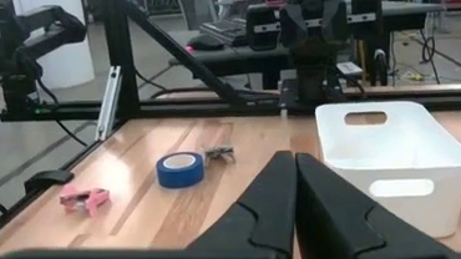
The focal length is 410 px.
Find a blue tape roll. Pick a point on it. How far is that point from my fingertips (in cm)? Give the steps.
Where the fingertips would meet: at (296, 170), depth ≈ 10.9 cm
Blue tape roll: at (178, 167), depth ≈ 52.7 cm
Ahead = object depth − fingertip depth = 52.7 − 10.9 = 41.8 cm
Right of the fingertips ≈ -11.2 cm
Down from the fingertips ≈ 6.7 cm
Distance = √(ahead² + right² + down²) = √(41.8² + (-11.2)² + 6.7²) = 43.8 cm
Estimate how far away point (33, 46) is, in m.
0.834
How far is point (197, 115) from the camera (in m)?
0.799
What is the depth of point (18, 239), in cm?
43.4
